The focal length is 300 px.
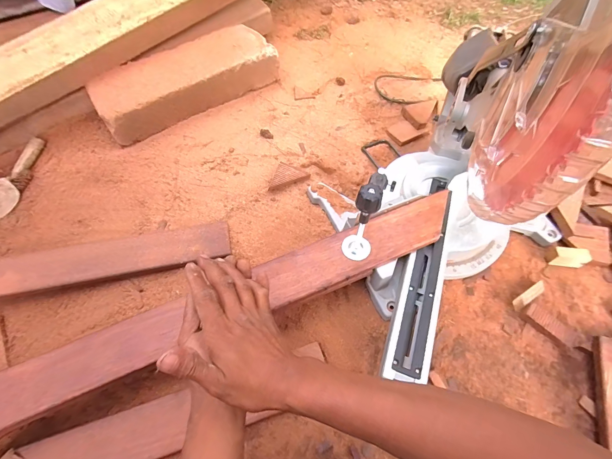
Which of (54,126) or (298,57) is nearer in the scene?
(54,126)

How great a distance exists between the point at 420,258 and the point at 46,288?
2.586 ft

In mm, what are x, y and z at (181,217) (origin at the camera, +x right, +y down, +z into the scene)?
(-299, -28, 721)

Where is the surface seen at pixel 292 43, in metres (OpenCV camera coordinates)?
(-0.046, -0.627, 1.037)

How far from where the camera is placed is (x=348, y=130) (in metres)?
0.839

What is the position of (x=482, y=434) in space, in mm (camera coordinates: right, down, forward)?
(130, 151, 224)

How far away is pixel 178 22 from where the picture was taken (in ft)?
2.705

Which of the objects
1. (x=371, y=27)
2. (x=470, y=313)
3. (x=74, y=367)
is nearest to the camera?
(x=74, y=367)

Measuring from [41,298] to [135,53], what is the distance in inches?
25.84

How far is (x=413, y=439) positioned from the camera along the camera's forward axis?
9.41 inches

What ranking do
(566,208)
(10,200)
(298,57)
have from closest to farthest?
(566,208)
(10,200)
(298,57)

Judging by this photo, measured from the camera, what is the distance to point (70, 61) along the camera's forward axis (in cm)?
72.8

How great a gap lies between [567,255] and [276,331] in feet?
2.073

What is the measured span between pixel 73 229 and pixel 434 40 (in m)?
1.241

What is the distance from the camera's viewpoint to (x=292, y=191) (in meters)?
0.741

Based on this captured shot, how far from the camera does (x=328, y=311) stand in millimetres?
600

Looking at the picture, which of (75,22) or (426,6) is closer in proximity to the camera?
(75,22)

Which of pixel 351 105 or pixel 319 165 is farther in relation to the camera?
pixel 351 105

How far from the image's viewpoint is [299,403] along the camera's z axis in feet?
0.885

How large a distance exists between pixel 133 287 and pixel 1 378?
0.235 m

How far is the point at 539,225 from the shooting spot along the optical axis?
0.665 m

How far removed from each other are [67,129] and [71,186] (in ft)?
0.630

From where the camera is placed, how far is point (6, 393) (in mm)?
460
